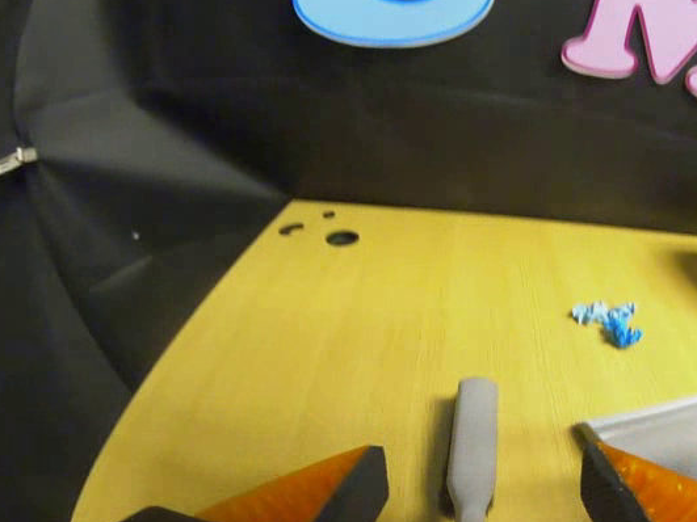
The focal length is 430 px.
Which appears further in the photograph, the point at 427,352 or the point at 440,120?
the point at 440,120

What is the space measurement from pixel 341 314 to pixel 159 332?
1.038 ft

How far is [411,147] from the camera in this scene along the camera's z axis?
661 millimetres

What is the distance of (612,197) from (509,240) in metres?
0.221

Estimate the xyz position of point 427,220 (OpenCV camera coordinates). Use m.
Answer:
(0.139, -0.081, 0.736)

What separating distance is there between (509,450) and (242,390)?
0.267m

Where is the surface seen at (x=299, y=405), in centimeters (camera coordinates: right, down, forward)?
(-5.5, 15.6, 38.6)

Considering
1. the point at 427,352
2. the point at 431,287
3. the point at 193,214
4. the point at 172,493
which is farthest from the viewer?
the point at 193,214

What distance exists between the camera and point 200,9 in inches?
20.97

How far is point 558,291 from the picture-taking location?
516 mm

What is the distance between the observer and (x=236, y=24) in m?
0.547

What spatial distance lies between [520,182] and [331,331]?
43.3 cm

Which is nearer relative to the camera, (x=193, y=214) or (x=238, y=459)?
(x=238, y=459)

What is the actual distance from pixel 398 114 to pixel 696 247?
0.638 metres

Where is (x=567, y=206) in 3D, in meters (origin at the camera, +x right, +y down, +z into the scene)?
(0.387, -0.115, 0.671)

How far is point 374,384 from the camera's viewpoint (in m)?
0.405

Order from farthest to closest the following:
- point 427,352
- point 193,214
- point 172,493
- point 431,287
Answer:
point 193,214 → point 431,287 → point 427,352 → point 172,493

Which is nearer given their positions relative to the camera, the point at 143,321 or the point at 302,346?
the point at 302,346

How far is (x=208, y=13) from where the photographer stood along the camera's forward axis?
21.11 inches

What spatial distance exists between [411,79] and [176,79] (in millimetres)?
404

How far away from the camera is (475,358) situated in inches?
16.62

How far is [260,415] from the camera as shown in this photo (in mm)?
377

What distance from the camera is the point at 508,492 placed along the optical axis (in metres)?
0.275
